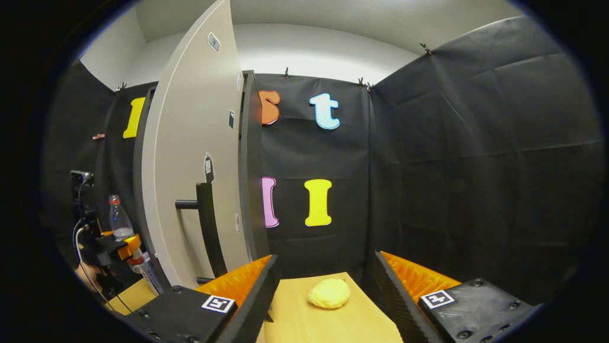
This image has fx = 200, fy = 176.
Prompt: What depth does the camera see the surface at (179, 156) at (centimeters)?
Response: approximately 14.6 centimeters

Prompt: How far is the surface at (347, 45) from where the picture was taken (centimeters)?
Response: approximately 139.3 centimeters

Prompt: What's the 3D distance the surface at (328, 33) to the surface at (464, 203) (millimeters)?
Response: approximately 1949 millimeters

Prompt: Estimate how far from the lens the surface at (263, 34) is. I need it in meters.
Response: approximately 1.231 meters

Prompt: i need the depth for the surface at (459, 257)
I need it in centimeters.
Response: approximately 41.7 centimeters

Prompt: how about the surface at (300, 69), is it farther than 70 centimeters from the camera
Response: yes

